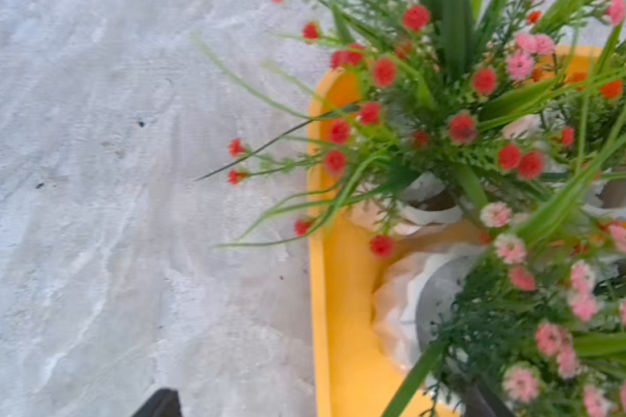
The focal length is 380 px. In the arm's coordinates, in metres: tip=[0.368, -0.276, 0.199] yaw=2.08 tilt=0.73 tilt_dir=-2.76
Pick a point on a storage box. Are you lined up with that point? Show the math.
Storage box: pixel (342, 311)
Where the gripper would land if lowered vertically: (296, 331)
Offset right in the picture ≈ 0.033 m
Offset up in the picture ≈ 0.011 m
Picture right, in the arm's axes = (cos(yaw), sin(yaw)) = (cos(2.08), sin(2.08)) = (-0.487, 0.873)
Picture up, in the arm's axes = (-sin(yaw), cos(yaw)) = (-0.873, -0.487)
Move = offset right × picture right + offset up × picture up = 0.033 × (-0.487, 0.873) + 0.011 × (-0.873, -0.487) = (-0.026, 0.023) m
Target = tip + move = (0.368, -0.276) + (-0.026, 0.023) = (0.342, -0.253) m
Distance to move = √((-0.026)² + 0.023²) = 0.035 m
Lined up (within 0.02 m)? 0.035 ≥ 0.02, so no
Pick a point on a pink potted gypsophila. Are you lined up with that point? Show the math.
Pink potted gypsophila: pixel (616, 340)
Where the gripper would land if lowered vertically: (296, 331)
Offset right in the picture ≈ 0.106 m
Offset up in the picture ≈ 0.009 m, after correcting for the viewing angle (in raw pixels, the point is below the landing spot)
Picture right, in the arm's axes = (cos(yaw), sin(yaw)) = (cos(2.08), sin(2.08)) = (-0.487, 0.873)
Picture up, in the arm's axes = (-sin(yaw), cos(yaw)) = (-0.873, -0.487)
Move = offset right × picture right + offset up × picture up = 0.106 × (-0.487, 0.873) + 0.009 × (-0.873, -0.487) = (-0.059, 0.088) m
Target = tip + move = (0.368, -0.276) + (-0.059, 0.088) = (0.309, -0.188) m
Distance to move = √((-0.059)² + 0.088²) = 0.106 m
Lined up (within 0.02 m)? 0.106 ≥ 0.02, so no
